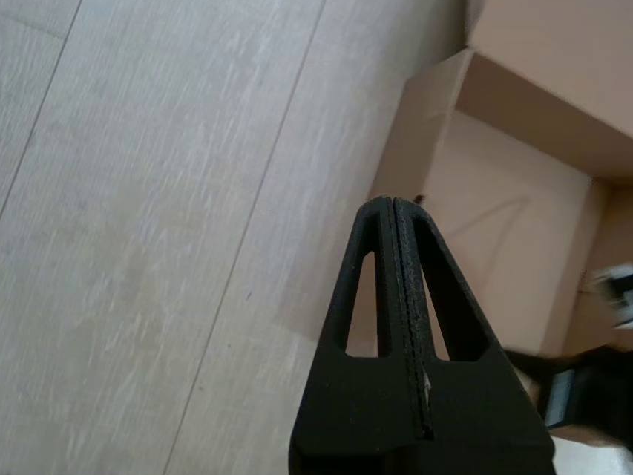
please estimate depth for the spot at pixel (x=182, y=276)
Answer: Seen from the camera, the spot at pixel (x=182, y=276) lies at a depth of 42 cm.
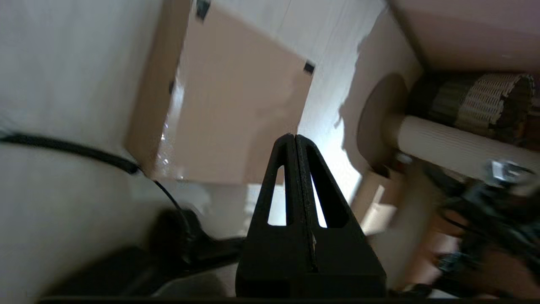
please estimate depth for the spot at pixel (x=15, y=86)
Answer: Seen from the camera, the spot at pixel (x=15, y=86) lies at a depth of 38 cm.
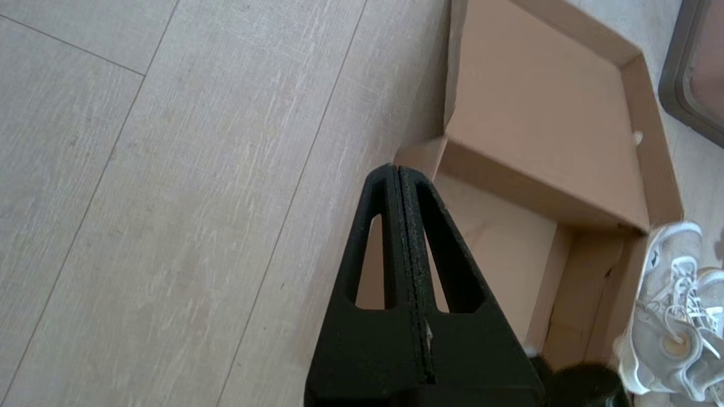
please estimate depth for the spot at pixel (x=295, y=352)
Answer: Seen from the camera, the spot at pixel (x=295, y=352) lies at a depth of 47 cm.
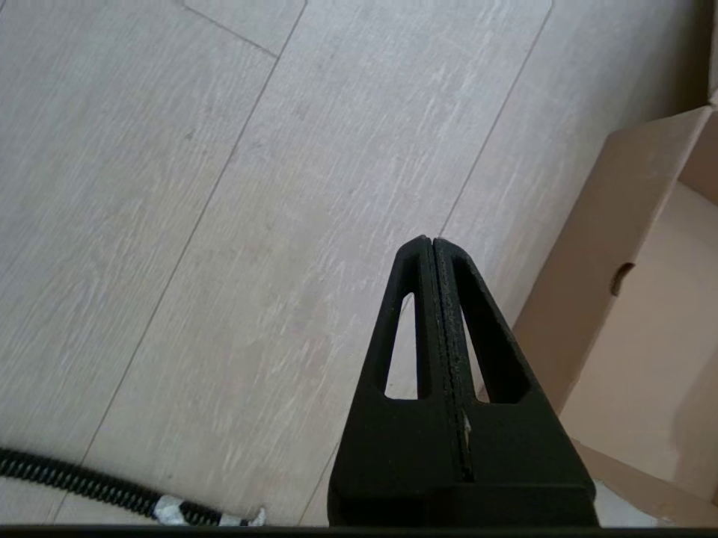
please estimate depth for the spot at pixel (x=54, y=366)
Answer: Seen from the camera, the spot at pixel (x=54, y=366) lies at a depth of 36 cm.
